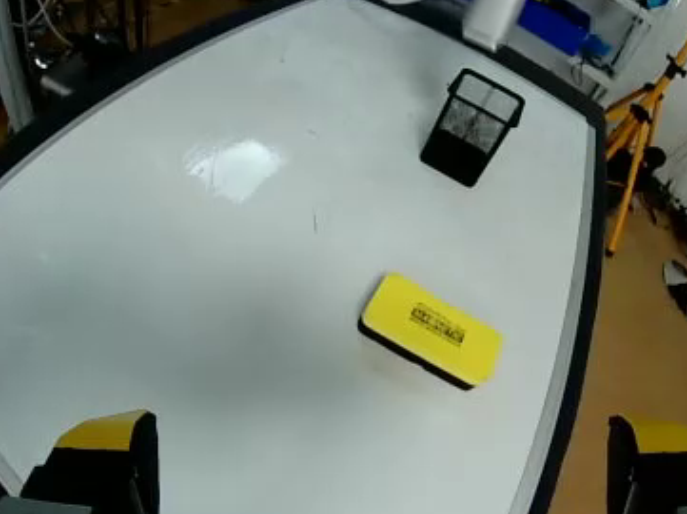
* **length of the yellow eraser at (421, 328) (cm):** 11.2
